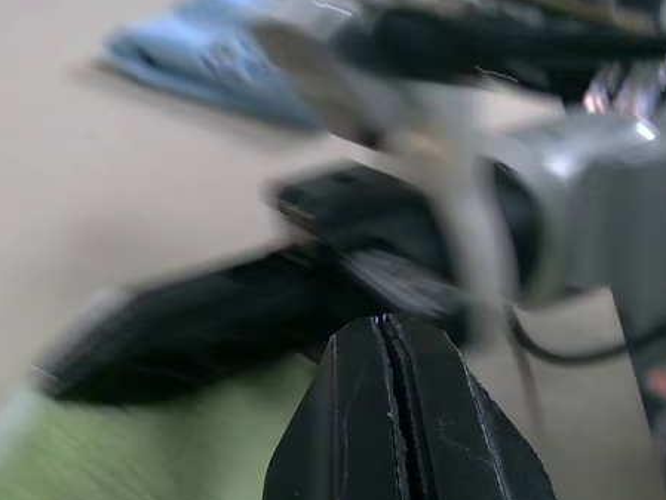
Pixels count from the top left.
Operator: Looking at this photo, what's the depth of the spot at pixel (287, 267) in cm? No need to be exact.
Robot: 15
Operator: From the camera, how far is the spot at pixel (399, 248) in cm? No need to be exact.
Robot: 15
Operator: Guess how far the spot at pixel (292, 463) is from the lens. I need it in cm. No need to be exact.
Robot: 6
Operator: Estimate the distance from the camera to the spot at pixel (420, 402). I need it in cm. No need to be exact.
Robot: 7
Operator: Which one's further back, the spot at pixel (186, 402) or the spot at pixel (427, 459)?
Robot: spot at pixel (186, 402)
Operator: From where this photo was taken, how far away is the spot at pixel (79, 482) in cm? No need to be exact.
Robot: 12
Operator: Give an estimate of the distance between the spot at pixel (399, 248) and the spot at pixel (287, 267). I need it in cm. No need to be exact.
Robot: 3
